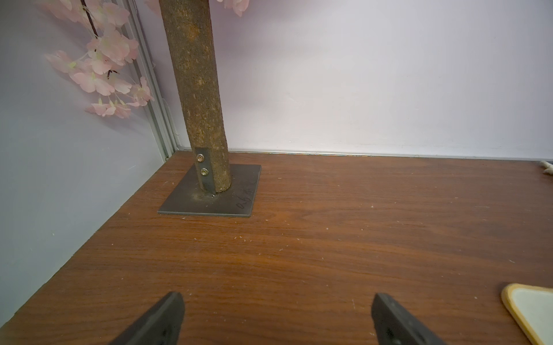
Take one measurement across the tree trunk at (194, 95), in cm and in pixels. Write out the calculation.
True size ≈ 4.9 cm
Edges: (179, 97), (218, 92)
Apparent size = sqrt((218 - 179)^2 + (97 - 92)^2) = 39 px
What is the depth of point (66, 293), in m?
0.20
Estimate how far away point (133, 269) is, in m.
0.22
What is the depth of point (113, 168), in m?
0.35
